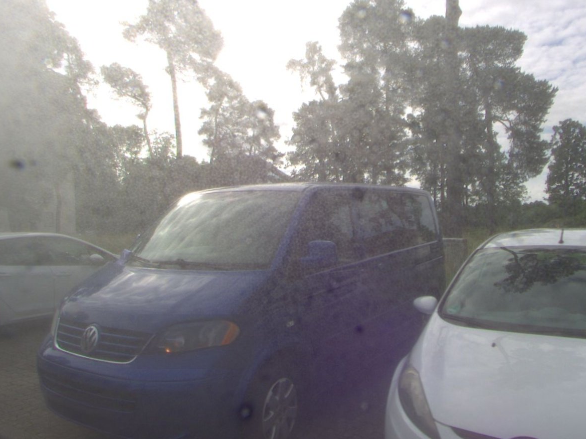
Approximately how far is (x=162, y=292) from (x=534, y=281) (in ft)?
9.84

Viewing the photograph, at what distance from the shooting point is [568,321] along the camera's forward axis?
437 cm

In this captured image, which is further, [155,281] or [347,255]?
[347,255]

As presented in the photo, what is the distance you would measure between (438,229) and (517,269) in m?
1.51

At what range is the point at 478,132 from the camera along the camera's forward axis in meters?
42.0

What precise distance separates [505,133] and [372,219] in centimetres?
4603

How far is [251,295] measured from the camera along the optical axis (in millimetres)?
3106

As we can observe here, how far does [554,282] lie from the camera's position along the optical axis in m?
4.59

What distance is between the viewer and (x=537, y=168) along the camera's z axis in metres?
42.0

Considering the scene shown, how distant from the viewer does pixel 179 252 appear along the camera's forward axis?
151 inches

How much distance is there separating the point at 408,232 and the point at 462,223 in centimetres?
1069

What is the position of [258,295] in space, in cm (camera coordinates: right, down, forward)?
(-22, 48, 317)

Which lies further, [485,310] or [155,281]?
[485,310]

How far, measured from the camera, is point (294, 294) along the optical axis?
11.2 feet

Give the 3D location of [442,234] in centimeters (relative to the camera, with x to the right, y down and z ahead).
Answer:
(196, 19, 633)

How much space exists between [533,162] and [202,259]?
144 feet

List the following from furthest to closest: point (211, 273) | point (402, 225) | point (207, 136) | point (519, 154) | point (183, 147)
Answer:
point (207, 136) > point (519, 154) > point (183, 147) > point (402, 225) > point (211, 273)

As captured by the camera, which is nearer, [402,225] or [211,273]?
[211,273]

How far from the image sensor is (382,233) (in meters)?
4.71

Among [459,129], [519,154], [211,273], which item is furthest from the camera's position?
[519,154]

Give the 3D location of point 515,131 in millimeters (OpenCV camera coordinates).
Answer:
(20225, -7682, 43612)

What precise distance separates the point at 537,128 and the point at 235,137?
38544 millimetres

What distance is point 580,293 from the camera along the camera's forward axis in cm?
435
